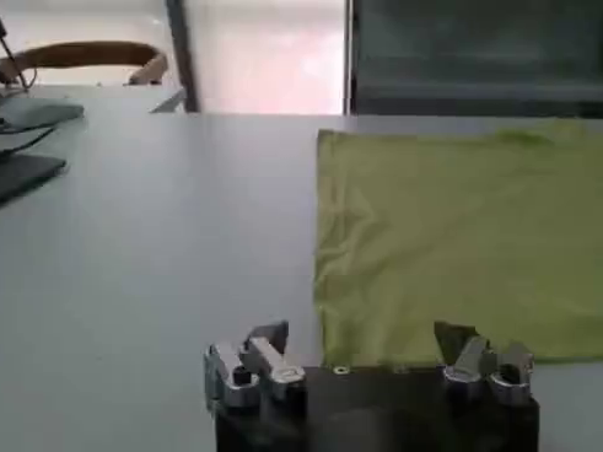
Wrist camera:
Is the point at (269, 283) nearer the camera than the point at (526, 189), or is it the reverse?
the point at (269, 283)

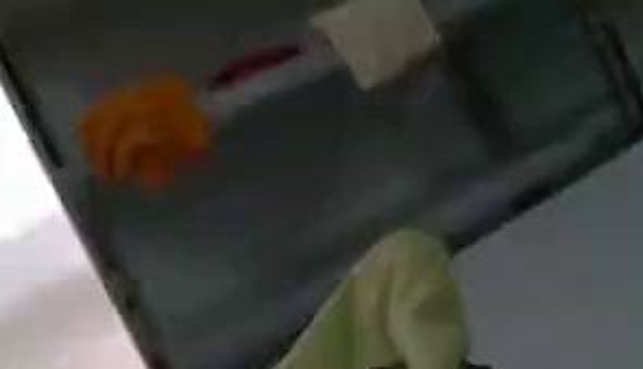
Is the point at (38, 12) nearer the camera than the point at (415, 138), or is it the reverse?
the point at (38, 12)

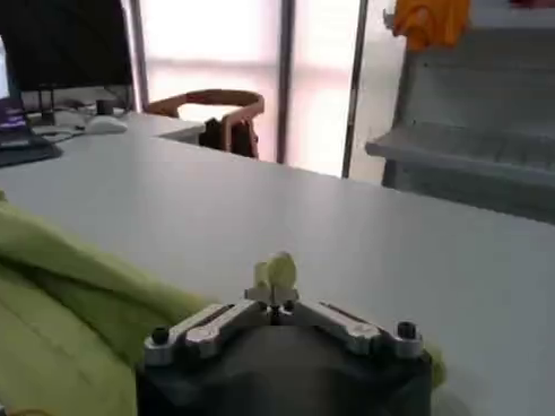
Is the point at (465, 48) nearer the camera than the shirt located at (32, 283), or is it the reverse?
the shirt located at (32, 283)

